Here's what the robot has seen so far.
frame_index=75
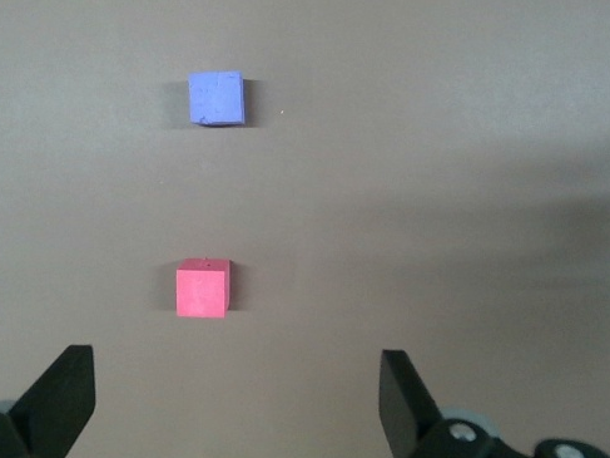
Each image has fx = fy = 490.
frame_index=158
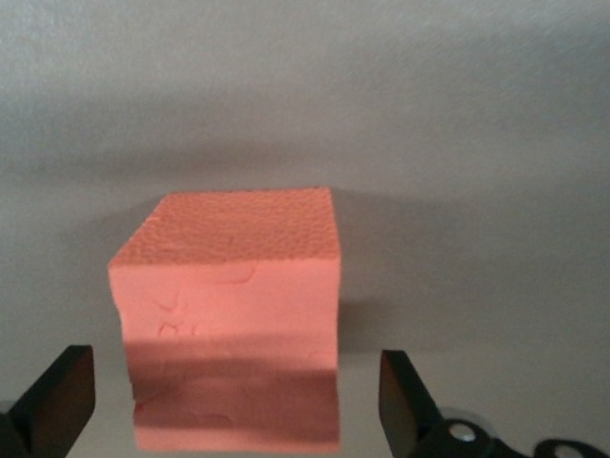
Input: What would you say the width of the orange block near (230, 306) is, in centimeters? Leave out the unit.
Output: 5
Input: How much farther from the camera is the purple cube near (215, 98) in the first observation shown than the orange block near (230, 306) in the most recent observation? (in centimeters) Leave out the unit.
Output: 45
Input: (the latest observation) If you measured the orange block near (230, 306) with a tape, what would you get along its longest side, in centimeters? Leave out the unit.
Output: 8
